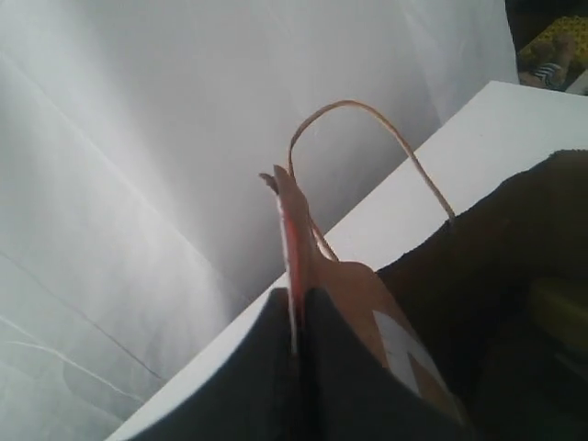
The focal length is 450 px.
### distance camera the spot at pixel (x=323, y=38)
The depth is 63.2 centimeters.

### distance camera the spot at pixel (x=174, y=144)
The depth is 56.7 centimeters.

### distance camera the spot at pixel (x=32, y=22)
The depth is 43.9 centimeters.

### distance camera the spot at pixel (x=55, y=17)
The depth is 44.7 centimeters.

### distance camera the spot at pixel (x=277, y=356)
The depth is 8.3 centimeters.

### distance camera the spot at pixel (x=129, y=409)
The depth is 68.3 centimeters.

